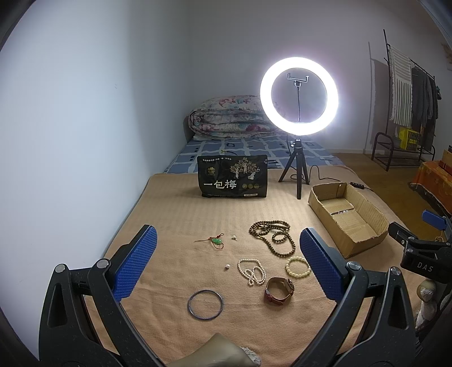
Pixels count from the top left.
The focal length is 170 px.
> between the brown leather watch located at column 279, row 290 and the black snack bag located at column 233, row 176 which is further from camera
black snack bag
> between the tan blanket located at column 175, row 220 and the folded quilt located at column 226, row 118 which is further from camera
folded quilt
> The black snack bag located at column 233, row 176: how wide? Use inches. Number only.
5.6
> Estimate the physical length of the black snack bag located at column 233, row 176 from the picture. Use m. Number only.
0.236
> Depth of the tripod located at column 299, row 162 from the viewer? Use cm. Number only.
57.0
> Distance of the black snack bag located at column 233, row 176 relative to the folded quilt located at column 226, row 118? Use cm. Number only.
80.6
